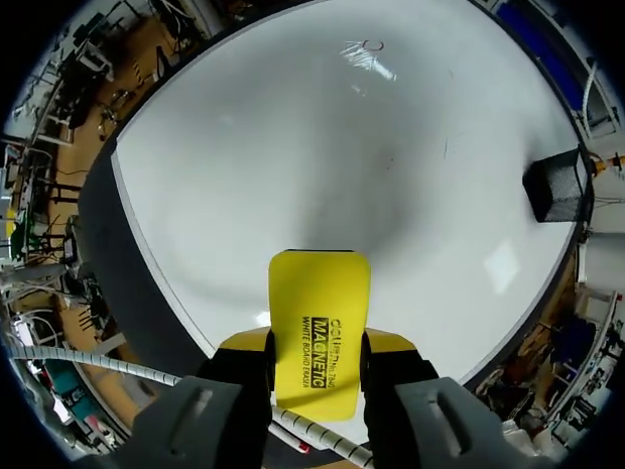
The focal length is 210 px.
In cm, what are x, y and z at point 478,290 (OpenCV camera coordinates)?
(18.3, 6.2, 17.7)

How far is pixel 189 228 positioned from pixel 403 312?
23.2 centimetres

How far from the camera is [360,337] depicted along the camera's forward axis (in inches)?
3.48

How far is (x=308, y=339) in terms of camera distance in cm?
8.9

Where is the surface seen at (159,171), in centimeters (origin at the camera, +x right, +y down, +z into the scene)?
(-18.2, -7.5, 19.7)

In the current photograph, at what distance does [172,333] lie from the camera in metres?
0.198

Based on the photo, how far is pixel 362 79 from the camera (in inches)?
7.16

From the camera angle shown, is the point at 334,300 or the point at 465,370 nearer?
the point at 334,300

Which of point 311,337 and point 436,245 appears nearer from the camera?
point 311,337

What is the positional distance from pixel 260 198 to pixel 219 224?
0.049m

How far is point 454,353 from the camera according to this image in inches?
7.04

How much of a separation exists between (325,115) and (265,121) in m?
0.059

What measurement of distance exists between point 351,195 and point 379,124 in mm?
80

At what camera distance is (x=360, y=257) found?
0.095 metres

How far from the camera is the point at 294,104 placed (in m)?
0.187

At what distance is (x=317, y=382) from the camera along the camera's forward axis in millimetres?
87

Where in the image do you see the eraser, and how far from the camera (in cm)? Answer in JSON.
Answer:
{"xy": [320, 326], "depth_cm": 9.0}

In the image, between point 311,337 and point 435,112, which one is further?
point 435,112
